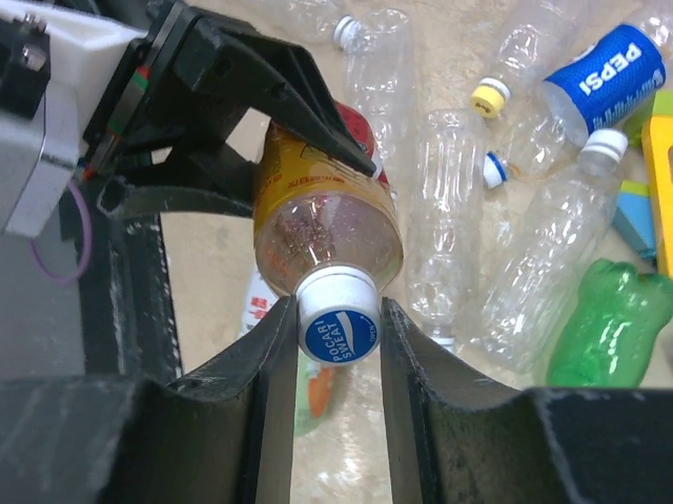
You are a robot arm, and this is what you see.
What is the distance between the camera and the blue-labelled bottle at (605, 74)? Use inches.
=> Approximately 13.2 inches.
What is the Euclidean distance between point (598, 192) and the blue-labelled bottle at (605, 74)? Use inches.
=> Approximately 4.0 inches.
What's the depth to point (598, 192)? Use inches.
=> Approximately 12.7 inches.
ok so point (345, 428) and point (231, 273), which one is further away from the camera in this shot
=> Point (231, 273).
